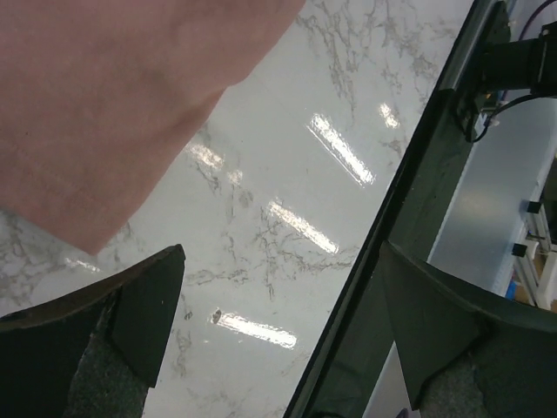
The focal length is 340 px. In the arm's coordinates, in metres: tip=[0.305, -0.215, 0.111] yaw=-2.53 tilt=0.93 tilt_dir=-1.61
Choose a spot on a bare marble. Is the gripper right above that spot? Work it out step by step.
Bare marble: at (270, 199)
Going straight down, the gripper lands at: (182, 216)
Gap right in the picture ≈ 0.076 m
Gap up in the picture ≈ 0.003 m
Picture right, in the arm's axes = (cos(yaw), sin(yaw)) = (cos(-2.53), sin(-2.53)) = (-0.819, -0.574)
Picture up, in the arm's axes = (-sin(yaw), cos(yaw)) = (0.574, -0.819)
Move = gap right · picture right + gap up · picture up = 0.076 · (-0.819, -0.574) + 0.003 · (0.574, -0.819) = (-0.061, -0.046) m
Target = tip + move = (0.305, -0.215) + (-0.061, -0.046) = (0.244, -0.261) m
Length of the move = √((-0.061)² + (-0.046)²) = 0.076 m
Lined up (within 0.02 m)? 0.076 ≥ 0.02, so no
